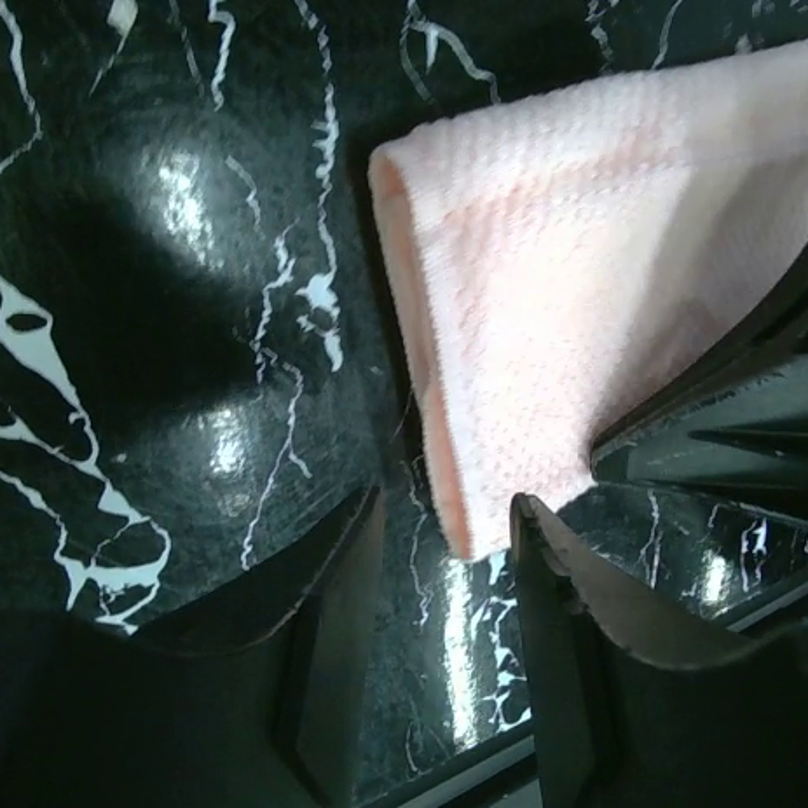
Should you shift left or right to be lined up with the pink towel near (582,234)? right
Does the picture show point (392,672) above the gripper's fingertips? no
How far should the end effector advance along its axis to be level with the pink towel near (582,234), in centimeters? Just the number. 8.1
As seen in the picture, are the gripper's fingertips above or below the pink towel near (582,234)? below
